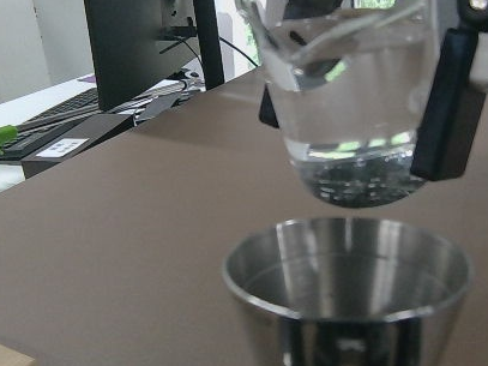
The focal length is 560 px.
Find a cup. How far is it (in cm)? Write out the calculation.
Position in the image: (337, 9)
Edge pixels: (264, 67), (434, 69)
Size in the image = √((434 - 264)² + (69 - 67)²) = 170 px
Physical size ≈ 4.6 cm
Depth = focal length × physical size / size in the image = 560 × 4.6 / 170 = 15.2 cm
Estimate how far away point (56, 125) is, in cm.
113.3
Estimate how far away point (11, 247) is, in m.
0.570
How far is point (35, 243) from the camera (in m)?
0.575
